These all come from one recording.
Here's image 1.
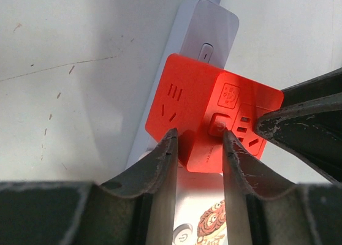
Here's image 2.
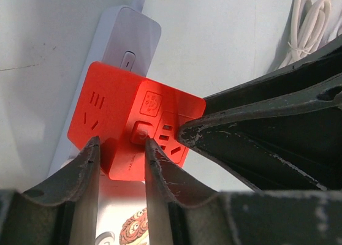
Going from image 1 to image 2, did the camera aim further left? no
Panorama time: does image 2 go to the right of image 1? yes
